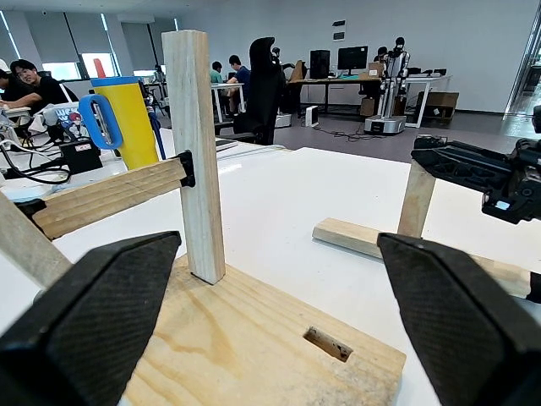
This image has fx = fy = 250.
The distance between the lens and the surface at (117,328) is 61mm.
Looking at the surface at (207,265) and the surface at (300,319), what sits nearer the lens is the surface at (300,319).
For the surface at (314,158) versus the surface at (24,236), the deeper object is the surface at (314,158).
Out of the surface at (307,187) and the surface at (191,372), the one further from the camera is the surface at (307,187).
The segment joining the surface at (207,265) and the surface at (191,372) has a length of 95mm.
